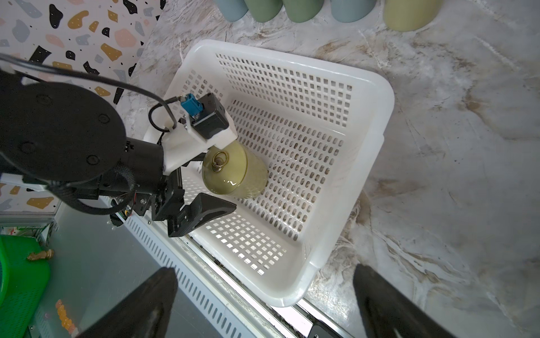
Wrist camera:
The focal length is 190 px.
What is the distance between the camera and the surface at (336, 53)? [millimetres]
about 348 mm
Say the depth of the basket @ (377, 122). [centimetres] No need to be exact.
about 20 cm
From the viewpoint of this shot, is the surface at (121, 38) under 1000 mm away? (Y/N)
Y
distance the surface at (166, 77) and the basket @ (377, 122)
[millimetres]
about 564 mm
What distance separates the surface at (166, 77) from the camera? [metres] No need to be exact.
about 0.54 m
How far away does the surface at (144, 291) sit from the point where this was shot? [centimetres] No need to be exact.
about 8 cm
